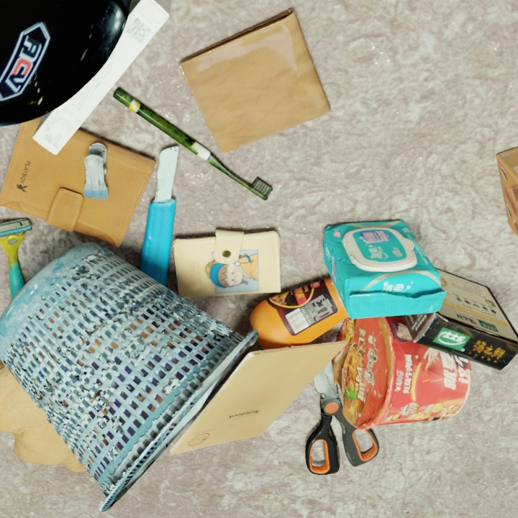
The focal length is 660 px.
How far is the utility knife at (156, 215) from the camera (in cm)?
69.7
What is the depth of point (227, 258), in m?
0.71
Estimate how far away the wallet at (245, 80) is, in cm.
61.3
